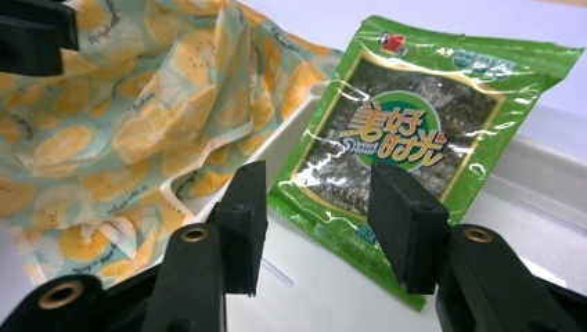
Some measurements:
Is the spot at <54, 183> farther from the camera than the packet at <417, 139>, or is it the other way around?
the spot at <54, 183>
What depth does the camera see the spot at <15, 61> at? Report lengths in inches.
about 5.2 inches
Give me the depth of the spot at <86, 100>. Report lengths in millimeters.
about 293 millimeters
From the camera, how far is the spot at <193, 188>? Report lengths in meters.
about 0.219 meters
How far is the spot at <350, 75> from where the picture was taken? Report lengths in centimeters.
about 19.1 centimeters
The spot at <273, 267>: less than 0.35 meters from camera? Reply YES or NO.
YES
